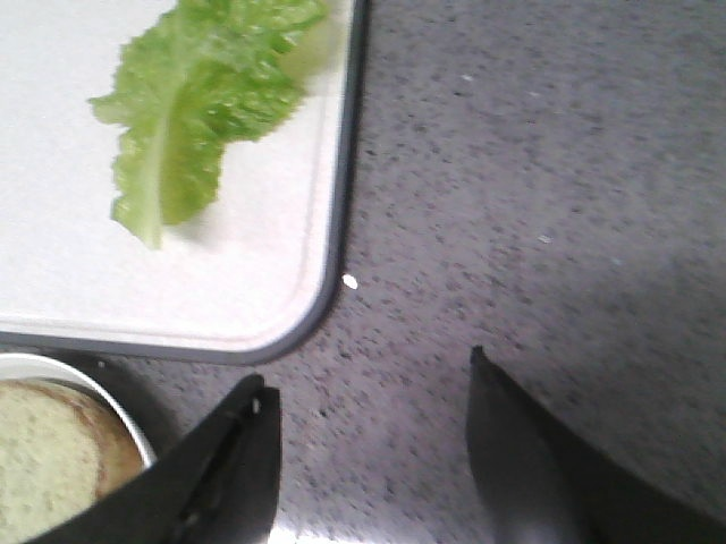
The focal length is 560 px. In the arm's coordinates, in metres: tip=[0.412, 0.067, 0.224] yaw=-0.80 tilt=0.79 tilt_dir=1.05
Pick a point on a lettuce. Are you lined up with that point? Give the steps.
Lettuce: at (200, 82)
Spot straight below the gripper: (450, 447)
Error right in the picture: about -0.104 m
Error up in the picture: about 0.170 m
Picture right, in the arm's axes = (cos(yaw), sin(yaw)) = (cos(-0.80), sin(-0.80)) = (0.697, -0.717)
Picture up, in the arm's axes = (-sin(yaw), cos(yaw)) = (0.717, 0.697)
Move = error right * picture right + error up * picture up = -0.104 * (0.697, -0.717) + 0.170 * (0.717, 0.697) = (0.049, 0.193) m
New position = tip + move = (0.412, 0.067) + (0.049, 0.193) = (0.461, 0.260) m
Length of the move = sqrt(0.049^2 + 0.193^2) = 0.199 m
Lined up (within 0.02 m)? 0.199 >= 0.02, so no
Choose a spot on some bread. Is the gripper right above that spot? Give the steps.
Bread: at (69, 452)
Spot straight below the gripper: (450, 447)
Error right in the picture: about -0.145 m
Error up in the picture: about 0.001 m
Picture right, in the arm's axes = (cos(yaw), sin(yaw)) = (cos(-0.80), sin(-0.80)) = (0.697, -0.717)
Picture up, in the arm's axes = (-sin(yaw), cos(yaw)) = (0.717, 0.697)
Move = error right * picture right + error up * picture up = -0.145 * (0.697, -0.717) + 0.001 * (0.717, 0.697) = (-0.100, 0.105) m
New position = tip + move = (0.412, 0.067) + (-0.100, 0.105) = (0.312, 0.172) m
Length of the move = sqrt((-0.100)^2 + 0.105^2) = 0.145 m
Lined up (within 0.02 m)? 0.145 >= 0.02, so no
